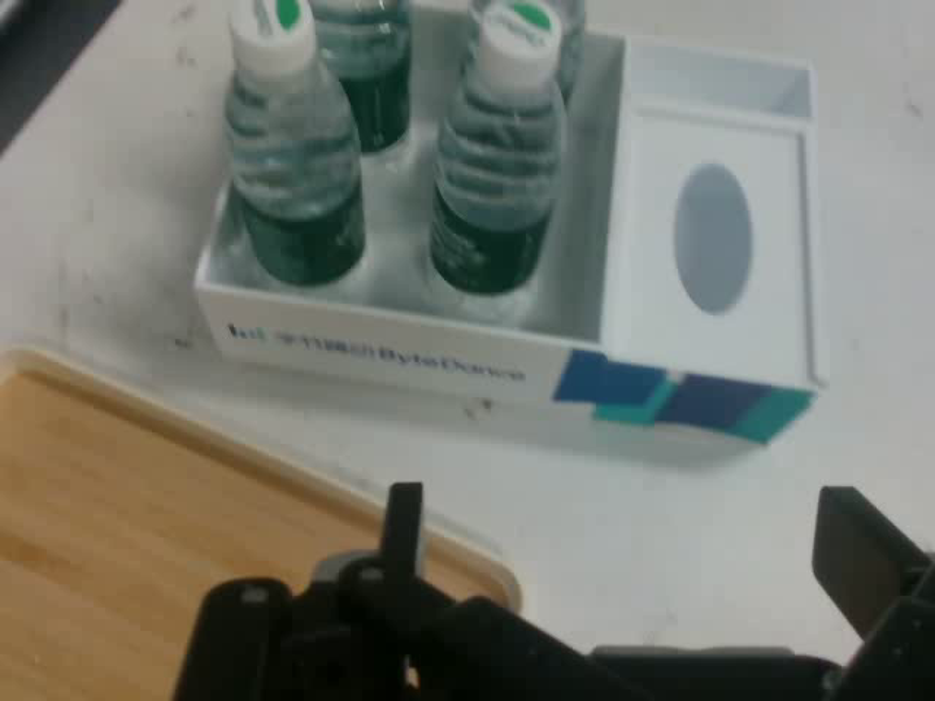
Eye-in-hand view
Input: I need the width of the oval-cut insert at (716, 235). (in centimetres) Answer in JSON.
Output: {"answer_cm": 4}
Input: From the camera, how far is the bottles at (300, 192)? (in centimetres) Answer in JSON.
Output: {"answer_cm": 39}
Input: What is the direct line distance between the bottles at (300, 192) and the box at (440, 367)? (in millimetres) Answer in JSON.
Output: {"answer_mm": 114}
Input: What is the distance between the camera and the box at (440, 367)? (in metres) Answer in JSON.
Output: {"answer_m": 0.44}
